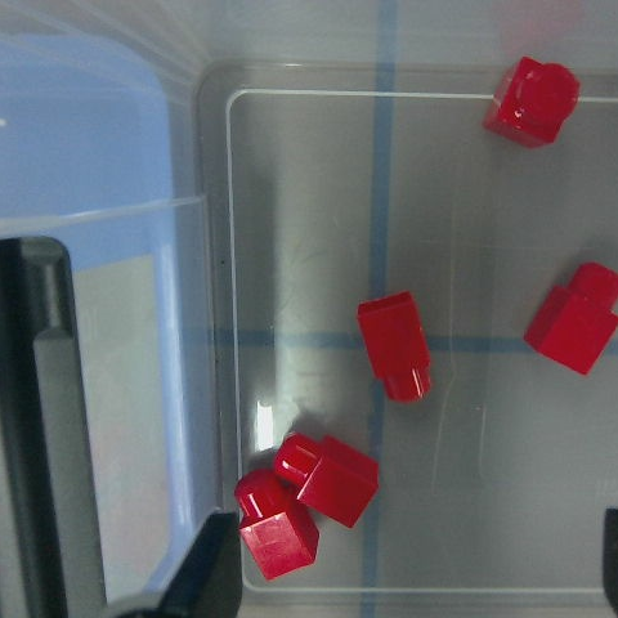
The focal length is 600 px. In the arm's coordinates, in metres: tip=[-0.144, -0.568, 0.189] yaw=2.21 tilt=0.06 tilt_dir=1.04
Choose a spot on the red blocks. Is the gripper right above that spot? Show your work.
Red blocks: at (394, 340)
Going straight down, the gripper lands at: (390, 370)
Error right in the image ≈ 0.003 m
Error up in the image ≈ 0.015 m
Image right, in the arm's axes = (cos(yaw), sin(yaw)) = (cos(2.21), sin(2.21)) = (-0.597, 0.803)
Image up, in the arm's axes = (-sin(yaw), cos(yaw)) = (-0.803, -0.597)
Move = error right × image right + error up × image up = 0.003 × (-0.597, 0.803) + 0.015 × (-0.803, -0.597) = (-0.014, -0.007) m
Goal = tip + move = (-0.144, -0.568) + (-0.014, -0.007) = (-0.158, -0.575) m
Distance to move = √((-0.014)² + (-0.007)²) = 0.016 m
Lined up (within 0.02 m)? 0.016 < 0.02, so yes
